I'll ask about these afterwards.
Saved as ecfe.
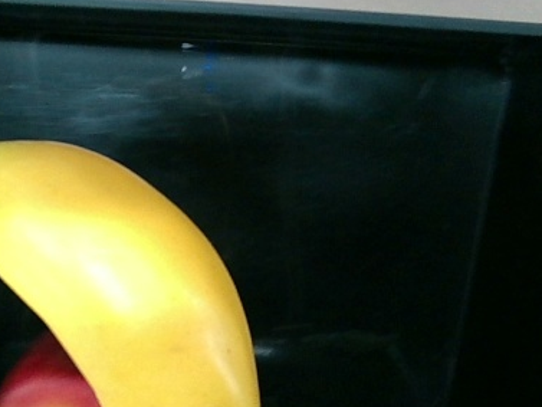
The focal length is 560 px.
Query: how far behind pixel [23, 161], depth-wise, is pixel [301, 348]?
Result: about 202 mm
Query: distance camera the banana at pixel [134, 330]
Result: about 112 mm
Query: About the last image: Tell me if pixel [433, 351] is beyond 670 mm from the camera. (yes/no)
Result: no
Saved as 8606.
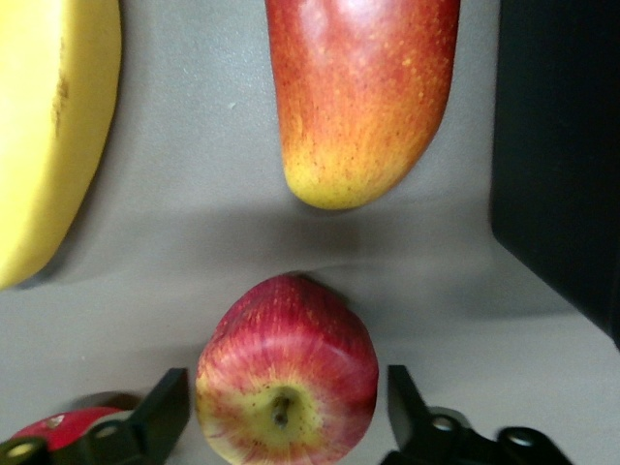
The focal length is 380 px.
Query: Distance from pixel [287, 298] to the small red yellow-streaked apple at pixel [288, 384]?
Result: about 30 mm
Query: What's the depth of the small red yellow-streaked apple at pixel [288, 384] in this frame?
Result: about 125 mm
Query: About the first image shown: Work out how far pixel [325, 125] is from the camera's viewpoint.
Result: about 285 mm
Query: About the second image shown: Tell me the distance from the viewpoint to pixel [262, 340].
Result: about 124 mm
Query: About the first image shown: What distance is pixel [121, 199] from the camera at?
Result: about 118 mm
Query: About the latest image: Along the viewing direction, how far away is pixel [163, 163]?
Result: about 167 mm
